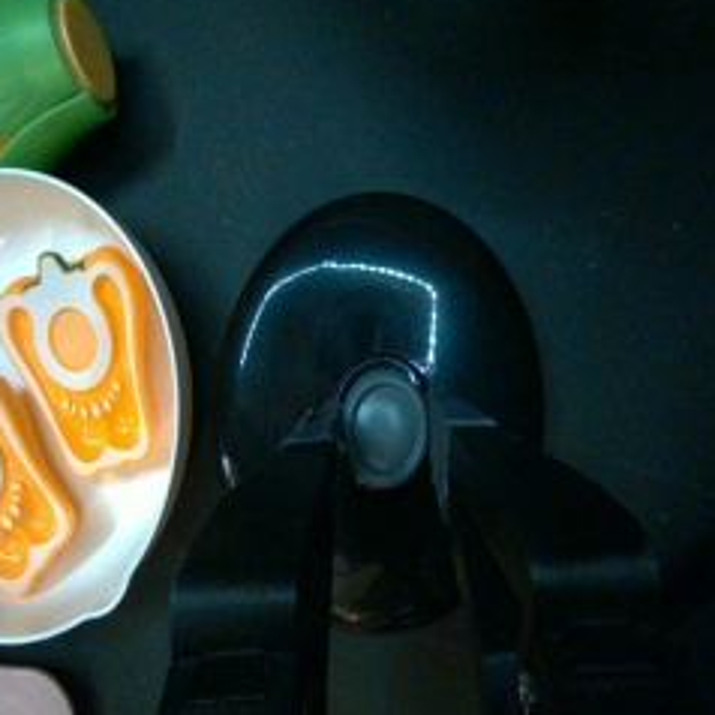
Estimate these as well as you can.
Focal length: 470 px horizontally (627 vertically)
<question>Please report how much more distance separates the camera from the spot at <274, 16> than from the spot at <130, 301>.</question>
<answer>1.0 in farther.</answer>
<question>Find which of the spot at <298, 310> and the spot at <545, 470> lies farther from the camera.</question>
<answer>The spot at <298, 310> is the more distant one.</answer>
<question>How far does the camera sit from the spot at <563, 52>?</question>
<answer>Looks like 6.9 in.</answer>
<question>How far off is the spot at <386, 662> from whoever took this picture?</question>
<answer>Maybe 7.1 in.</answer>
<question>From the viewpoint of this shot, is the spot at <371, 10> under 3 in away?</question>
<answer>Nope</answer>
